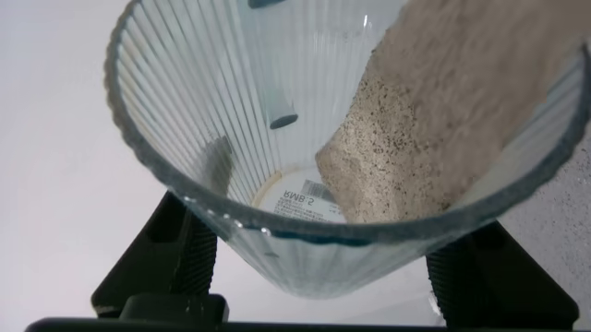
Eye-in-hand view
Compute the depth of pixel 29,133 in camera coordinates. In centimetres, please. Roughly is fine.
40 centimetres.
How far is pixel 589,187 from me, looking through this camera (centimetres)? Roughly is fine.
27 centimetres.
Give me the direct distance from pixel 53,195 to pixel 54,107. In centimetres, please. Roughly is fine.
16 centimetres.
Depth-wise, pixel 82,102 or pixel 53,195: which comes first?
Pixel 82,102.
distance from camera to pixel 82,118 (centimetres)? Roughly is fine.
40 centimetres.
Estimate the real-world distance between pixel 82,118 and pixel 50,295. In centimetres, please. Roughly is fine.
43 centimetres.
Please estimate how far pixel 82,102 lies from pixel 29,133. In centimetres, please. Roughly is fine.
9 centimetres.
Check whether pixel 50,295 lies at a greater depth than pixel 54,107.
Yes.
